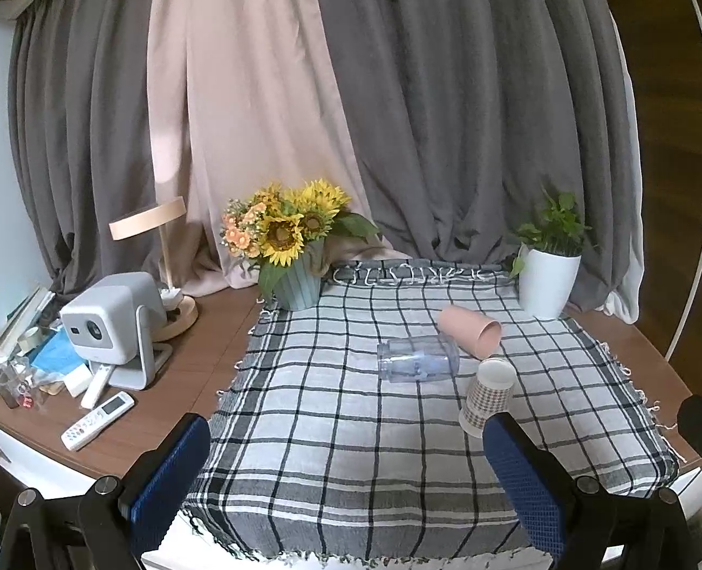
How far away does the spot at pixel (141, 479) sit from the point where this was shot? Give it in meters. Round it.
0.06 meters

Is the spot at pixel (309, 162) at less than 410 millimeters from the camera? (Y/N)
N

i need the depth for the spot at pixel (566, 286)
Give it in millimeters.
593 millimeters

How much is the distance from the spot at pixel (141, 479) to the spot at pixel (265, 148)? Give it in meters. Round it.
0.74 meters

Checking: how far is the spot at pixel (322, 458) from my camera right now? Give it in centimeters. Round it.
37 centimeters

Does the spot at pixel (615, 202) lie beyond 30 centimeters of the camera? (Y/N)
Y

